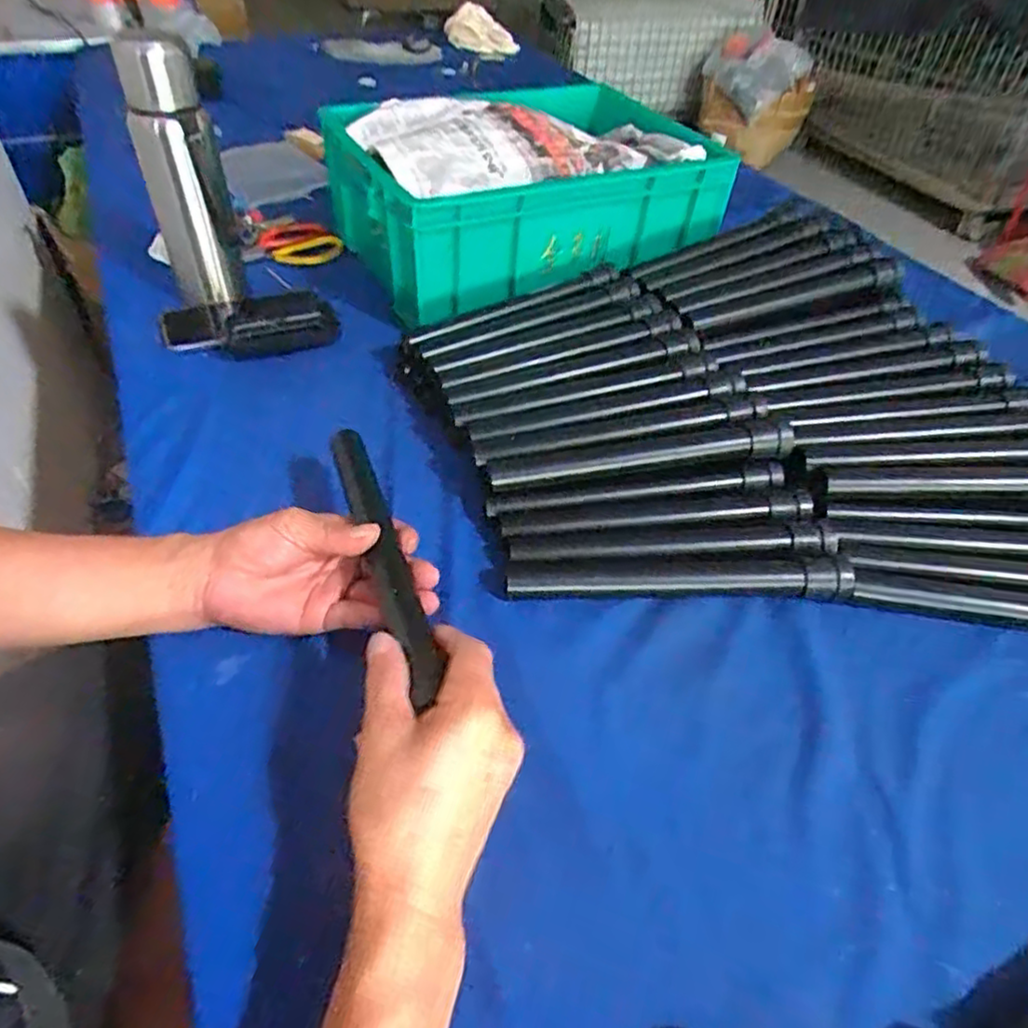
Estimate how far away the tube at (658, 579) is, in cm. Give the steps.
Opposite edges: (504, 579), (856, 579)
Actual size: about 25.7 cm
Size in the image = 856 - 504 = 352 px
Focal length: about 680 px
Distance = focal length * actual size / size in the image = 680 * 25.7 / 352 = 49.6 cm
